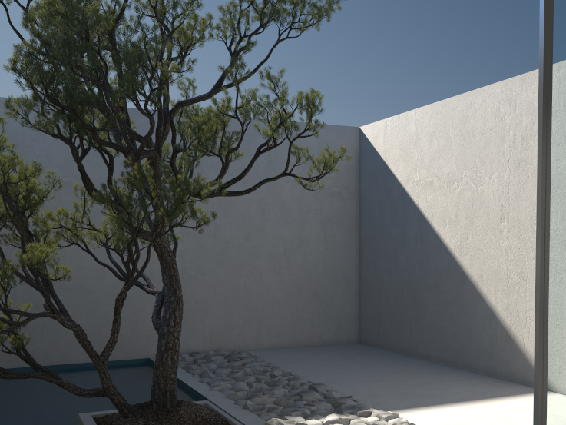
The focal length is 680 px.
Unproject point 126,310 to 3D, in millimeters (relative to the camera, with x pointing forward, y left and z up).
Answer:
(7522, 1726, -1086)

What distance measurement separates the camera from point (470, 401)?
5225 millimetres

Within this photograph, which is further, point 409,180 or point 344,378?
point 409,180

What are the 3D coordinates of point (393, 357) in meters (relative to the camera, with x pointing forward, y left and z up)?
(7.40, -1.23, -1.61)

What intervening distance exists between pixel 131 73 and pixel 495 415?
339 centimetres

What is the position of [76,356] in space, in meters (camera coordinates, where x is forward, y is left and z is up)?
(7.29, 2.21, -1.54)

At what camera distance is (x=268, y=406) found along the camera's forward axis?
16.8 feet

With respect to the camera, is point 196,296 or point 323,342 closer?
point 196,296

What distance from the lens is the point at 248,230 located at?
8.12 metres

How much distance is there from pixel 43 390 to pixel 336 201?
4136 millimetres

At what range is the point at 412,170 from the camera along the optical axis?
7631 millimetres

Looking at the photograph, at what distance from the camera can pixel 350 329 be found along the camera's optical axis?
8.59 metres

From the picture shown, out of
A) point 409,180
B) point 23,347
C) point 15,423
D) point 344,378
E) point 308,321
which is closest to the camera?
point 23,347

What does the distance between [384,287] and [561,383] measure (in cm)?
580

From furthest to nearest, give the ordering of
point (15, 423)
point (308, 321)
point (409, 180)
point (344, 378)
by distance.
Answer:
1. point (308, 321)
2. point (409, 180)
3. point (344, 378)
4. point (15, 423)

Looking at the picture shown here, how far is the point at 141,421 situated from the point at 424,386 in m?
2.58

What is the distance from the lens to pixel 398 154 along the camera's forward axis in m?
7.90

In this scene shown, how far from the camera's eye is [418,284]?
24.4 ft

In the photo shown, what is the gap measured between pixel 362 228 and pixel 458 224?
198cm

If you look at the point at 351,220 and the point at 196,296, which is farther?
the point at 351,220

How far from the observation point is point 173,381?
4.66 meters

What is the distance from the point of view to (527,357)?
5.84 m

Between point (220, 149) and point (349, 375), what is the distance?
314cm
